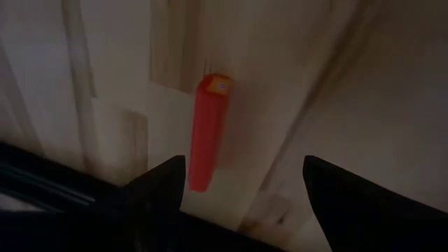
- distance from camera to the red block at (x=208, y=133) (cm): 12.1
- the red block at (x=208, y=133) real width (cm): 1.7
